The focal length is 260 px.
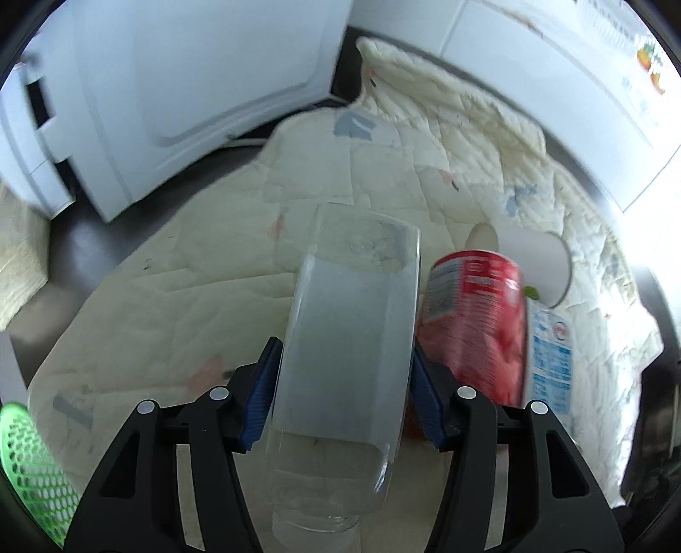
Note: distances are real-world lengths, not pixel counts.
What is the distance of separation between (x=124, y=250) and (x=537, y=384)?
309 millimetres

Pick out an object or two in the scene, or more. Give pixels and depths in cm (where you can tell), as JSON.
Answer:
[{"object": "white paper cup", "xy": [528, 255], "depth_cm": 16.1}, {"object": "clear plastic bottle", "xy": [349, 340]}, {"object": "red can", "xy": [473, 323], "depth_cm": 11.3}, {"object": "blue-and-white carton", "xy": [551, 366], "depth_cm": 13.3}, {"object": "quilted cloth", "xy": [170, 277], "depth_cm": 14.7}]

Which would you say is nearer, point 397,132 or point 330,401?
point 330,401

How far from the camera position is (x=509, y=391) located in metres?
0.101

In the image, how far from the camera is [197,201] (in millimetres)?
179

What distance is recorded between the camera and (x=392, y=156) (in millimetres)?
245

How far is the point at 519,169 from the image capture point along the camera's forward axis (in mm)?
233

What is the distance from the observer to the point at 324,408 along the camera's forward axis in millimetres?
91

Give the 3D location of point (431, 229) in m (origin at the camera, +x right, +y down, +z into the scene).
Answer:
(0.077, -0.040, 0.219)

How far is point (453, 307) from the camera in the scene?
0.123 meters

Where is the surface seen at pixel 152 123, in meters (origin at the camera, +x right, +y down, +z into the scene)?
(-0.135, -0.107, 0.125)

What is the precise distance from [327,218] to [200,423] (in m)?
0.097

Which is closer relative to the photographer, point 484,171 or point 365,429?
point 365,429

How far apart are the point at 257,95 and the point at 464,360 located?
0.260 meters

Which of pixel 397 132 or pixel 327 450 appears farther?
pixel 397 132

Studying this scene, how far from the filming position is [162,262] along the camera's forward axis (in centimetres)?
15.0

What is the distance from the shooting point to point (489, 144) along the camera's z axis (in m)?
0.238

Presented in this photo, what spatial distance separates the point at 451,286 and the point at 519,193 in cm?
24.1
